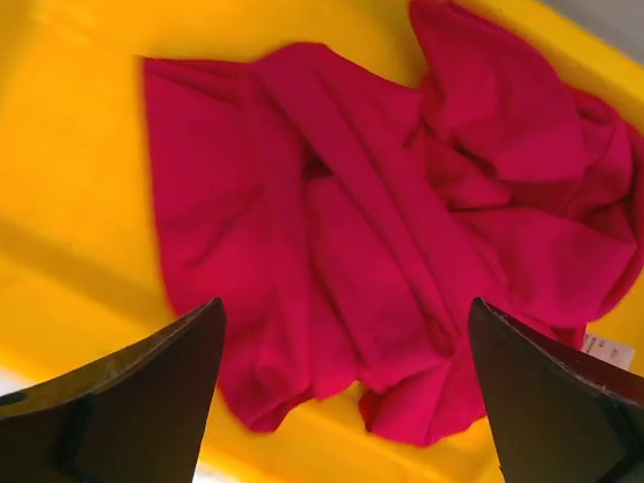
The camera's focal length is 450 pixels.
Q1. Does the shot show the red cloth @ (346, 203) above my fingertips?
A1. Yes.

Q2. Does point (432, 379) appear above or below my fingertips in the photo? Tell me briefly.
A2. Point (432, 379) appears below the fingertips in the photo.

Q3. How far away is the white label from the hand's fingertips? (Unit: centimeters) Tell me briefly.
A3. 16.1 centimetres away.

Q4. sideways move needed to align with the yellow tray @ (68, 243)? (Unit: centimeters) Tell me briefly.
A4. It comes to 15.6 centimetres to the left.

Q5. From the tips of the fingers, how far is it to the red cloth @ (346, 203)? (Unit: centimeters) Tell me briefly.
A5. My estimate: 7.2 centimetres.

